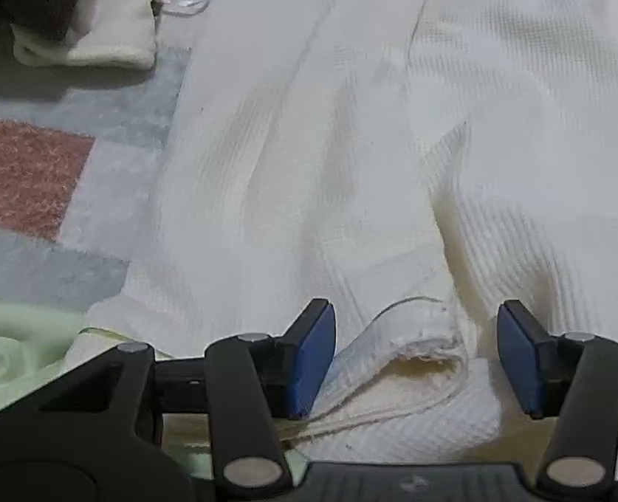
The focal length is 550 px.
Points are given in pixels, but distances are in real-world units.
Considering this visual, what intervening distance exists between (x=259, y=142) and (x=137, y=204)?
5.9 centimetres

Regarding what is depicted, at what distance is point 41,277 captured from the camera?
215 mm

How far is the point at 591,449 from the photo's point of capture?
63 millimetres

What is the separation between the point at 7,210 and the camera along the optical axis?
0.744 ft

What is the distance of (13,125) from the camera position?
0.24m

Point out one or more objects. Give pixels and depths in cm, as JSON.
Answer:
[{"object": "checked blanket", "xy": [21, 179], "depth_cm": 23.4}]

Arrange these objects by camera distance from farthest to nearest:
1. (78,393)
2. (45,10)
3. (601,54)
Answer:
1. (601,54)
2. (45,10)
3. (78,393)

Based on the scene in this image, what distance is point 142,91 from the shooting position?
257mm

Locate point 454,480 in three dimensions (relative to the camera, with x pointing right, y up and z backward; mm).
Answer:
(17, -29, -63)

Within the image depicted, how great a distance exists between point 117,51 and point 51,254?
10.0 cm

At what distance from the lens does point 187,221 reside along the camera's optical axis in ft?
0.69

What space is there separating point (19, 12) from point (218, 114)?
112 millimetres

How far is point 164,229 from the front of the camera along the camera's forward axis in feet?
0.69

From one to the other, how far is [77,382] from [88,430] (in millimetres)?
19

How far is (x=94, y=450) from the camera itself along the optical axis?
0.07 metres

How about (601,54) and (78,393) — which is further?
(601,54)

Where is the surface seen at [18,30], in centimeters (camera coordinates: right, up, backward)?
(-15.1, 10.4, -23.4)
